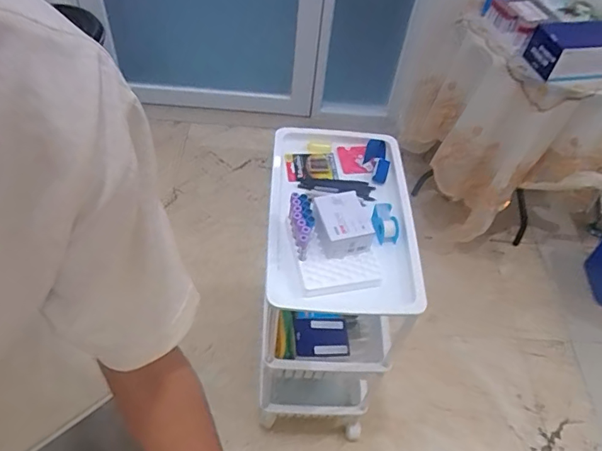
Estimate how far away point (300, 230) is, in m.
0.836
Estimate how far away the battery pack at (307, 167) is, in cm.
102.1
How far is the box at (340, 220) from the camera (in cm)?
86.6
